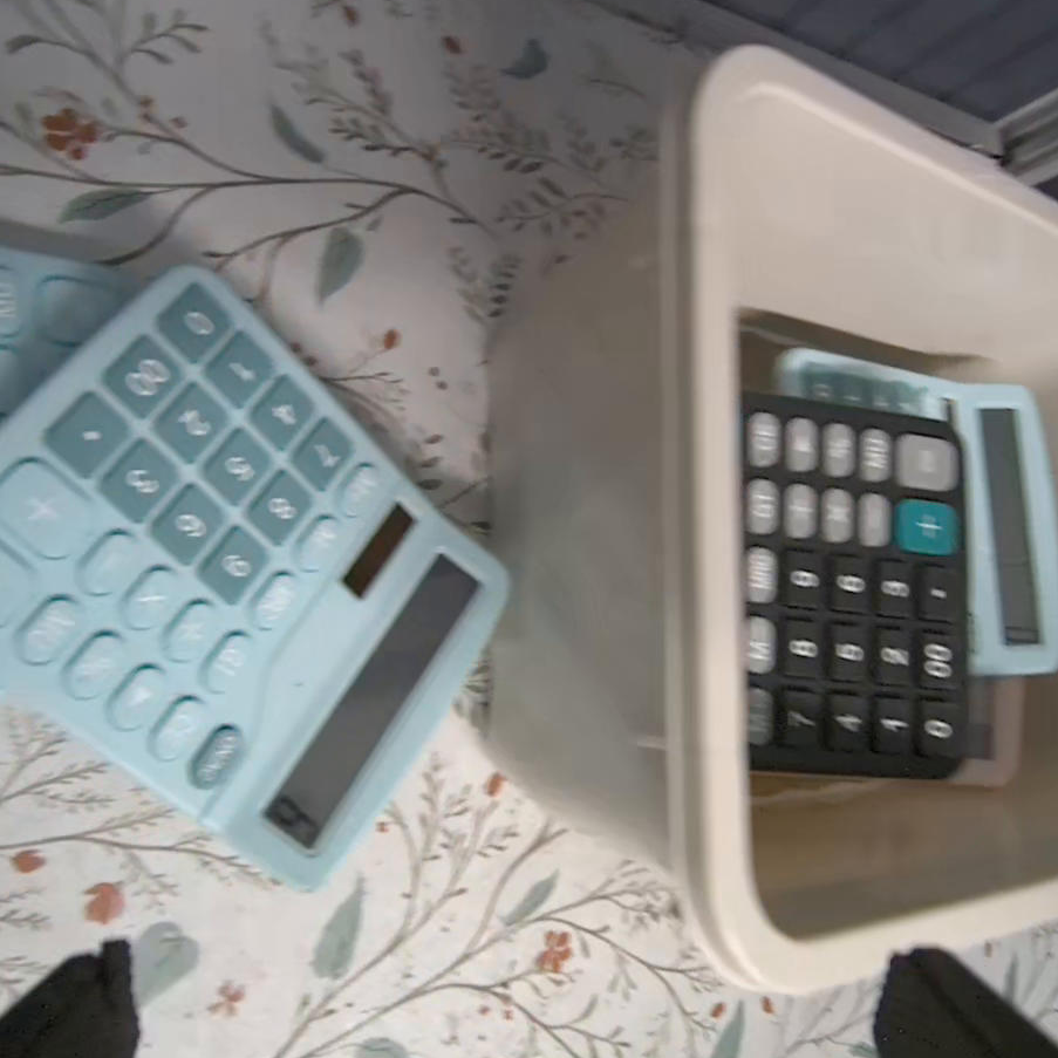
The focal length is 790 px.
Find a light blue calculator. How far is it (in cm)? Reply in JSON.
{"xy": [181, 561], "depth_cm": 22.4}
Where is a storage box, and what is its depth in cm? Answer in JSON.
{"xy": [813, 214], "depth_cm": 25.3}
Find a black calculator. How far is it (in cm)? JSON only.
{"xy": [852, 512], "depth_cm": 26.5}
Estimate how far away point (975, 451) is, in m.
0.336
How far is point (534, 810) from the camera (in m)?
0.310
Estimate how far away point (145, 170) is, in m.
0.260
